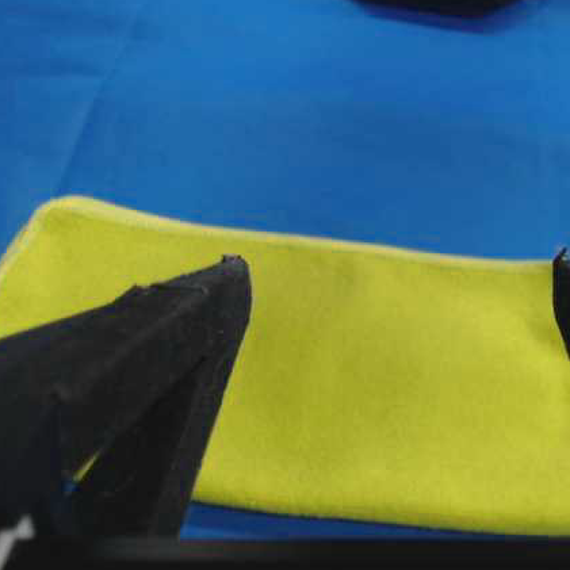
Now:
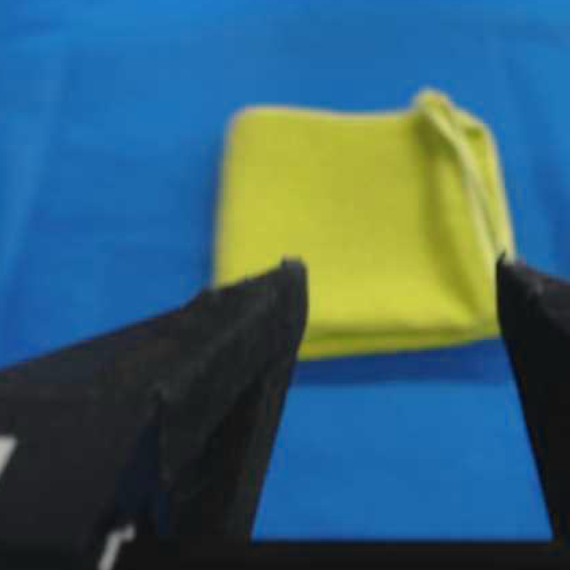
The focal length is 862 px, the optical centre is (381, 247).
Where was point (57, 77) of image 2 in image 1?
[70, 135]
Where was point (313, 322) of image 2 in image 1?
[315, 475]
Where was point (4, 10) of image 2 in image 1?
[26, 50]
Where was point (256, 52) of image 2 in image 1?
[290, 143]
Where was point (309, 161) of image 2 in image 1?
[334, 279]
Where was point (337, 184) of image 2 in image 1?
[362, 311]
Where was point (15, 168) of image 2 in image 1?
[6, 230]
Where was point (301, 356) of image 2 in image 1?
[295, 512]
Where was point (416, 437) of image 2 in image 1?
out of view
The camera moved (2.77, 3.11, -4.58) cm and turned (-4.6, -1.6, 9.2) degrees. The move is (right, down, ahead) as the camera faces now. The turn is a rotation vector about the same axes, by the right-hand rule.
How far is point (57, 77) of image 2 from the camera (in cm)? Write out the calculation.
In image 1: (70, 135)
Lens distortion: small
Without the rotation = (70, 135) rotated by (4.6, 1.6, -9.2) degrees = (74, 115)
Parallax in y = 115 - 77 = 38 px
Pixels from centre = 115 - 247 = -132 px
Depth = (focal length * move down - pixels from centre * move ahead) / parallax = (862 * 3.11 - (-132) * (-4.58)) / 38 = (2680.82 - 604.56) / 38 = 2076.26 / 38 = 54.6 cm
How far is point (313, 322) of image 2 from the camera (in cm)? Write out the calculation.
In image 1: (315, 475)
Lens distortion: small
Without the rotation = (315, 475) rotated by (4.6, 1.6, -9.2) degrees = (371, 408)
Parallax in y = 408 - 322 = 86 px
Pixels from centre = 408 - 247 = 161 px
Depth = (focal length * move down - pixels from centre * move ahead) / parallax = (862 * 3.11 - 161 * (-4.58)) / 86 = (2680.82 - (-737.38)) / 86 = 3418.2 / 86 = 39.7 cm
